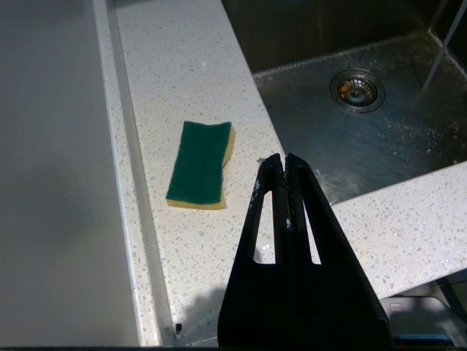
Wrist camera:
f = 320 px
Edge to edge, the sponge spans 5.9 centimetres.
The distance from the camera to the sponge is 36.6 centimetres.
